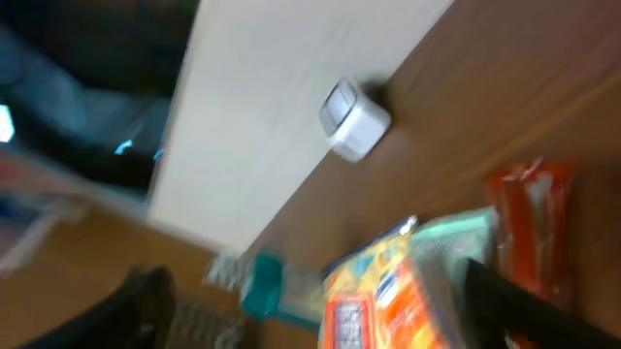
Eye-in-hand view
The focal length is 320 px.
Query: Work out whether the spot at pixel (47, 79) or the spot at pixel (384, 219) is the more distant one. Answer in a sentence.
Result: That's the spot at pixel (47, 79).
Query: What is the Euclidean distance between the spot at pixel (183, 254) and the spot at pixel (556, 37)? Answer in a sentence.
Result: That's roughly 1.09 m.
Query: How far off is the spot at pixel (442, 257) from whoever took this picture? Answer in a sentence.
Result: I'd say 0.24 m.
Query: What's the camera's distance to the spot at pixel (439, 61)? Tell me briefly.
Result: Somewhere near 0.43 m.
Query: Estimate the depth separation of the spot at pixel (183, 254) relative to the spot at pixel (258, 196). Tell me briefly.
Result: About 0.17 m.
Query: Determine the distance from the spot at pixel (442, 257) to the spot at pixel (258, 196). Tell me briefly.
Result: Around 0.70 m.
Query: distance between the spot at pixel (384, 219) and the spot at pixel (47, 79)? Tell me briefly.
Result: Looks like 0.86 m.
